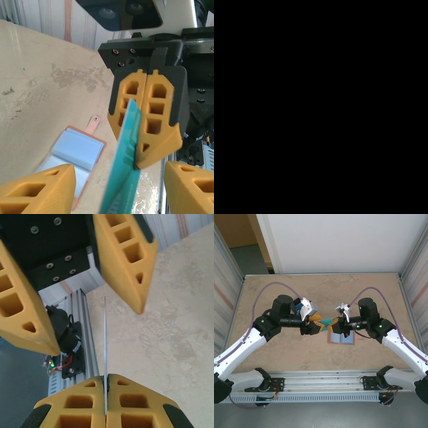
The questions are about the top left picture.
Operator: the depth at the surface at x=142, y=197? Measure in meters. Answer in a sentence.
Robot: The estimated depth of the surface at x=142, y=197 from the camera is 0.360 meters.
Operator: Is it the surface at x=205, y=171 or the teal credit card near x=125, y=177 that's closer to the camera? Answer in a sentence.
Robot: Of the surface at x=205, y=171 and the teal credit card near x=125, y=177, nearest the camera position is the surface at x=205, y=171.
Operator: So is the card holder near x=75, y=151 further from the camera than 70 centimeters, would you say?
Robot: No.
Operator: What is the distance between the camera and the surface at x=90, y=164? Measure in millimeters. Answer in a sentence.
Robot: The surface at x=90, y=164 is at a depth of 375 millimeters.
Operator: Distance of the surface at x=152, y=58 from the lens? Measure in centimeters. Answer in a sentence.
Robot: In camera coordinates, the surface at x=152, y=58 has a depth of 12.2 centimeters.
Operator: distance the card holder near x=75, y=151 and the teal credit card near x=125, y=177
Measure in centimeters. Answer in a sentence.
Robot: In the real scene, the card holder near x=75, y=151 and the teal credit card near x=125, y=177 are separated by 29.8 centimeters, point to point.
